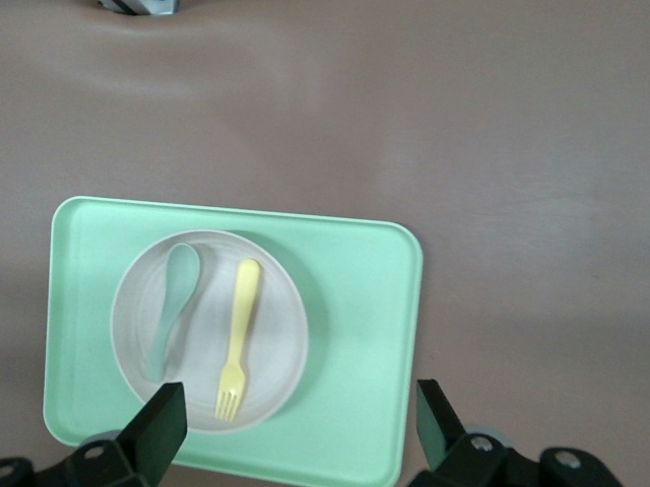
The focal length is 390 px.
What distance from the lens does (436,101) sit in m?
0.364

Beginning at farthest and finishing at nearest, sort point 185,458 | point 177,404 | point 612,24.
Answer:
point 185,458
point 612,24
point 177,404

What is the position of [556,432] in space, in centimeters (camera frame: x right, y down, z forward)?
(21.3, 17.5, 36.2)

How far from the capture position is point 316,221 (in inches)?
15.01

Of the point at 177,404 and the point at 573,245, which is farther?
the point at 573,245

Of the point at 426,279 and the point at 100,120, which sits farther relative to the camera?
the point at 100,120

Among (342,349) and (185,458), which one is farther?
(185,458)

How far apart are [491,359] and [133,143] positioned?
1.365 feet

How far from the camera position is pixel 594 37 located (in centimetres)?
34.4

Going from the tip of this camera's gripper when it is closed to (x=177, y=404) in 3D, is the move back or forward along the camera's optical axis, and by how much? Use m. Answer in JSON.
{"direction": "back", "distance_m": 0.023}

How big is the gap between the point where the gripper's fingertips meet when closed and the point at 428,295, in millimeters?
234

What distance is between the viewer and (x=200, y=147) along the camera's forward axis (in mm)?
396

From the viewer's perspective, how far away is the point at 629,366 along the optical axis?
35.1 cm

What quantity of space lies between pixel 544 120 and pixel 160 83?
374 mm

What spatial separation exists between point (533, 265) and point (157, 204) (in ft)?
1.206

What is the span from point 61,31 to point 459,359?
0.528 metres

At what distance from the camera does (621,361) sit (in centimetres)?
35.2

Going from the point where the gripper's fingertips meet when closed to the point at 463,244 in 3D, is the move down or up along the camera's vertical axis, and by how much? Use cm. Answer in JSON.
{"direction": "up", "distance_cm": 6.1}

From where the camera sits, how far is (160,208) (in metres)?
0.400

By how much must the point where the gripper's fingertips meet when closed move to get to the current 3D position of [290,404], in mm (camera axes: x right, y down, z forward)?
(-26, 99, 227)

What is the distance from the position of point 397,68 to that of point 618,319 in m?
0.305

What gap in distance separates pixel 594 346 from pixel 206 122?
42.6cm

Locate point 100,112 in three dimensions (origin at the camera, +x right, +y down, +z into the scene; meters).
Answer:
(-0.239, -0.140, 0.410)

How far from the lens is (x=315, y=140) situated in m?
0.381

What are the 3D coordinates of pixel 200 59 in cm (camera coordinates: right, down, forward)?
(-12.8, -18.7, 39.3)

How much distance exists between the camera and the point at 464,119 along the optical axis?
1.186 ft

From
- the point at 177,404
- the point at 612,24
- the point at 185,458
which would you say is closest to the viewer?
the point at 177,404
